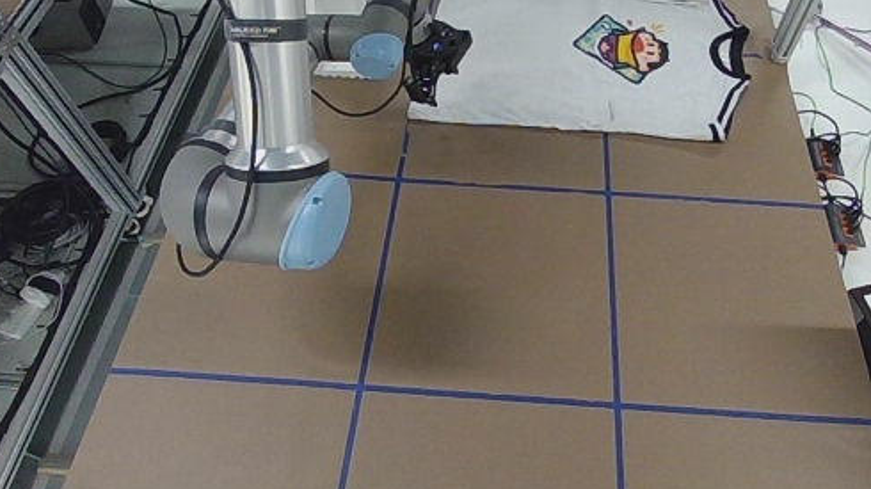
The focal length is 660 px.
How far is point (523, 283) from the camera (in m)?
1.123
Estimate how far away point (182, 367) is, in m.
1.037
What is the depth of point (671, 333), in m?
1.073
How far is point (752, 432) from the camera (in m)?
0.981
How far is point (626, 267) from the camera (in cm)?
114.5
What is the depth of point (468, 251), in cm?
115.9
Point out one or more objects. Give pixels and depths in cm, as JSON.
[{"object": "aluminium side frame rack", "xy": [48, 121], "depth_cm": 173.1}]
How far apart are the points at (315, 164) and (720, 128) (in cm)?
87.1
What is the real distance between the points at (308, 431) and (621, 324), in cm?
51.8
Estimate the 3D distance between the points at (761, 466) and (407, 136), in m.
0.841
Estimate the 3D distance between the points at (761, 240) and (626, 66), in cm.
48.3
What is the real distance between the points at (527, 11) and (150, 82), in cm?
157.1
